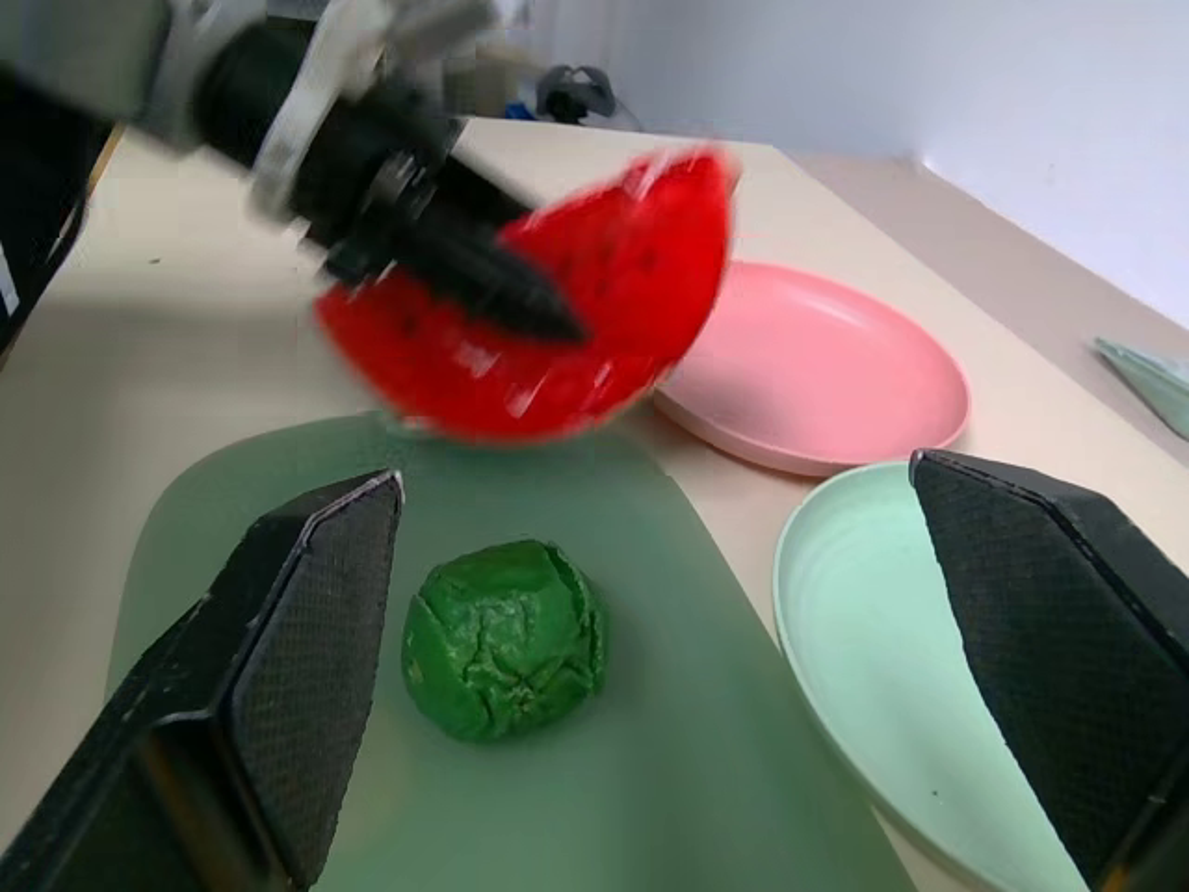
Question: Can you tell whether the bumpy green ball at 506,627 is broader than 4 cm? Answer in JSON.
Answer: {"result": true}

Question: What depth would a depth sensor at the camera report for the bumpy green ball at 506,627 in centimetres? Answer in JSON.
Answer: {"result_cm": 19.4}

